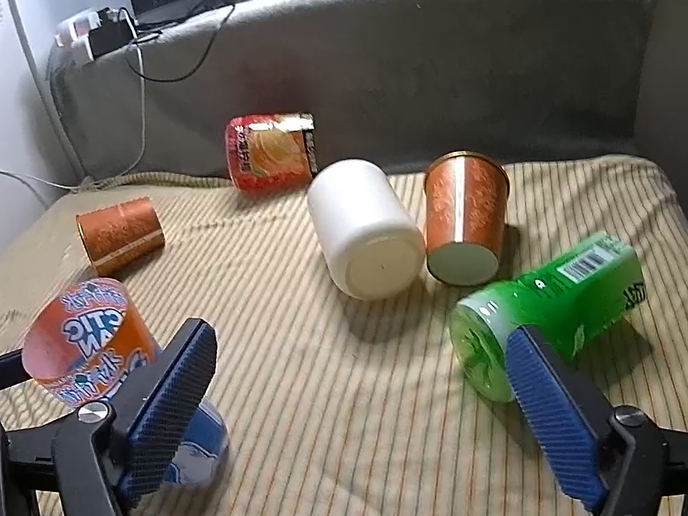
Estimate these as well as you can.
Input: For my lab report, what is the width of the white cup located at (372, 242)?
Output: 0.065 m.
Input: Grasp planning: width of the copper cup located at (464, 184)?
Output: 0.058 m.
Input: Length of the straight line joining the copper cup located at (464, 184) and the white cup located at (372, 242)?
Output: 0.085 m.
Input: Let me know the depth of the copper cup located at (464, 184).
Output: 0.307 m.
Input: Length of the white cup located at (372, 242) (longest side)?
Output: 0.115 m.
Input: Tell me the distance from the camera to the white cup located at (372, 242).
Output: 0.279 m.
